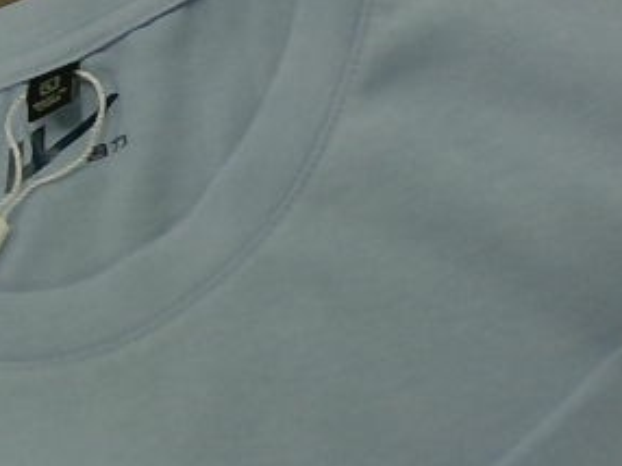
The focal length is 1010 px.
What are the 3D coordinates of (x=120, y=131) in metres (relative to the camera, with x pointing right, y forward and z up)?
(-0.048, 0.251, 0.025)

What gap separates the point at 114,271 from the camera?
0.24 meters

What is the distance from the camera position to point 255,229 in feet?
0.77

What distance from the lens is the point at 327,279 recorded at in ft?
0.74

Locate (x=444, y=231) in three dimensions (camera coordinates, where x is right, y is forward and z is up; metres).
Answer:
(0.028, 0.219, 0.000)

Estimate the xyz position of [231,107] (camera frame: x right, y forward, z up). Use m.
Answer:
(-0.019, 0.242, 0.030)

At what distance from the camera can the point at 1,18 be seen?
0.27 metres

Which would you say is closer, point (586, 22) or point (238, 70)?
point (586, 22)

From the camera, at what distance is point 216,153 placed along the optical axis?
0.24 metres

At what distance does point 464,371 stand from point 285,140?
0.07m

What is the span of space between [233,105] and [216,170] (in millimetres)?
17

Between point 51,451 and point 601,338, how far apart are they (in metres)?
0.13

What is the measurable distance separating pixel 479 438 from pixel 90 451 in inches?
3.56

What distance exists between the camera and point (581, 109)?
21.4 cm

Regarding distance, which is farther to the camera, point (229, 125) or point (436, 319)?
point (229, 125)

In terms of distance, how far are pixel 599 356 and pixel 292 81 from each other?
0.296ft

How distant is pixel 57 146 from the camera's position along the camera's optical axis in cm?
25.6

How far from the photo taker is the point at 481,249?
216 mm

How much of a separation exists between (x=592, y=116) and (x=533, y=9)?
0.03m

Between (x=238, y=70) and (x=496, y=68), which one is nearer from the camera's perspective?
(x=496, y=68)

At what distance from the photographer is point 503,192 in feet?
0.71
